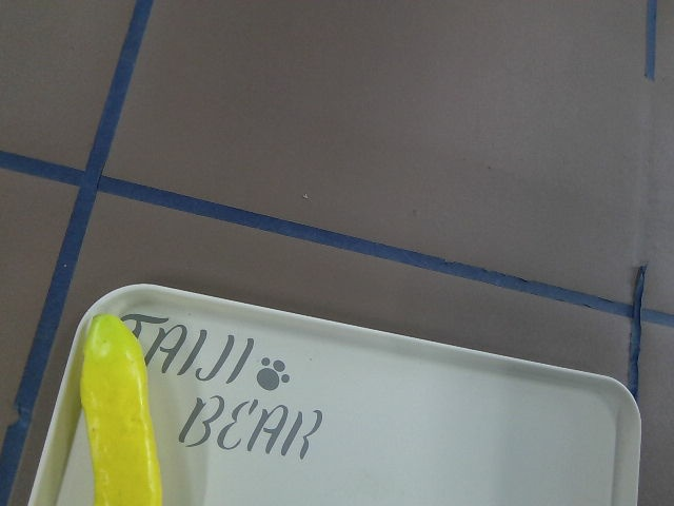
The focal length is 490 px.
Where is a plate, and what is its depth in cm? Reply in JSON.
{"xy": [421, 423], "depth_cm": 32.0}
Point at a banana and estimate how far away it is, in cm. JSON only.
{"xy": [121, 423], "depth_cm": 24.4}
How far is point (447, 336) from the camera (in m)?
0.34
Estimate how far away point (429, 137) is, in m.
0.36
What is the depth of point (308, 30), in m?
0.34
